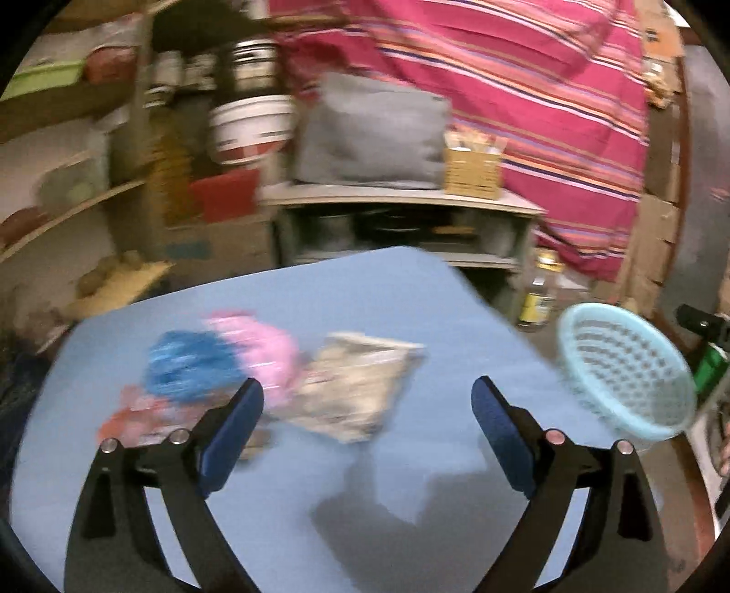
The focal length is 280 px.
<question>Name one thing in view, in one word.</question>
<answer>Basin</answer>
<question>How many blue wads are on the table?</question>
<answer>Just one</answer>
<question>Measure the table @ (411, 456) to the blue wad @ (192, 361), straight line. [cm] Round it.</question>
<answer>22</answer>
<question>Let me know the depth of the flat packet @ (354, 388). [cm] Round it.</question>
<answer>23</answer>
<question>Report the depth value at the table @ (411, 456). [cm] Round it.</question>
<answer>19</answer>
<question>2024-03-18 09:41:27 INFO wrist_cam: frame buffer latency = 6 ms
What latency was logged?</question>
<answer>The logged frame buffer latency was 6 ms.</answer>
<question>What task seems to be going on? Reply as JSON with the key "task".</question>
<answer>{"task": "clearing crumpled items off a table"}</answer>
